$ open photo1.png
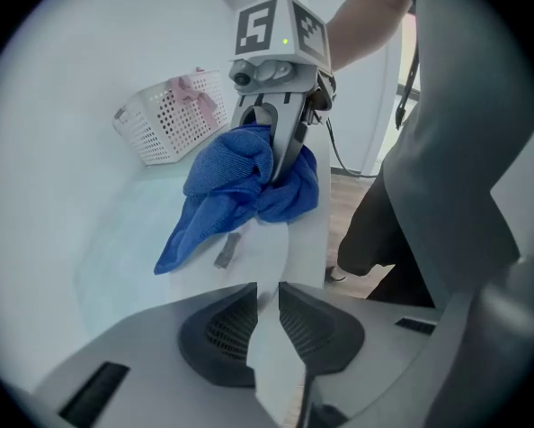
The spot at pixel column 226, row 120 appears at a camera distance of 16.8 inches.
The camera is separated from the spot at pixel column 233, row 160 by 3.8 inches.
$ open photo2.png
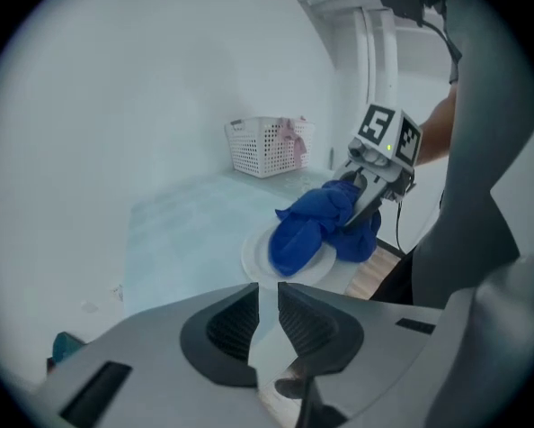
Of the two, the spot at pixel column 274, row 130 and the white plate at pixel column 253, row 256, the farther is the spot at pixel column 274, row 130.
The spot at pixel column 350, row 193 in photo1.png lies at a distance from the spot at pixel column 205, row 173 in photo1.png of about 57.1 inches.
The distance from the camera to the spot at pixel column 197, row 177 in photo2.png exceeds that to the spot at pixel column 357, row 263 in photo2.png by 12.9 inches.
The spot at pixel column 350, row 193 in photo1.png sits 48.7 inches from the camera.
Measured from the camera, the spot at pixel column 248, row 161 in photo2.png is 20.0 inches away.
